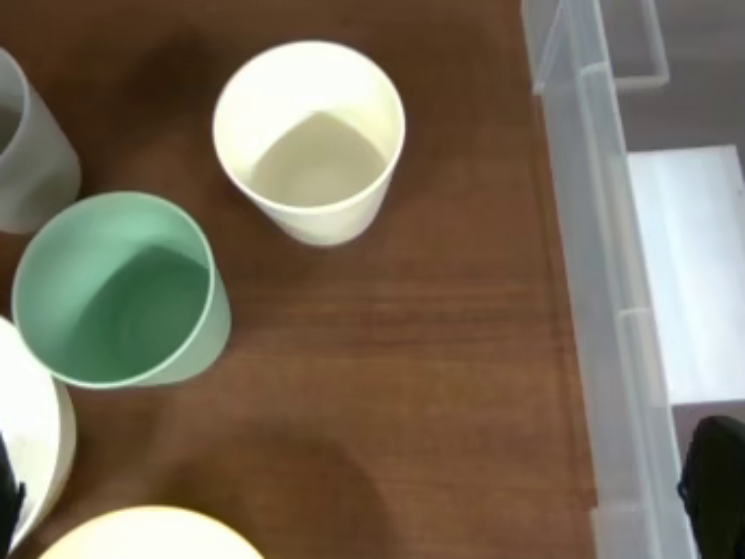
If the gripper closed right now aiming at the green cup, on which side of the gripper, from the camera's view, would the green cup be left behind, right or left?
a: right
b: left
b
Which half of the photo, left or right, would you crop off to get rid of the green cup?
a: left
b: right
a
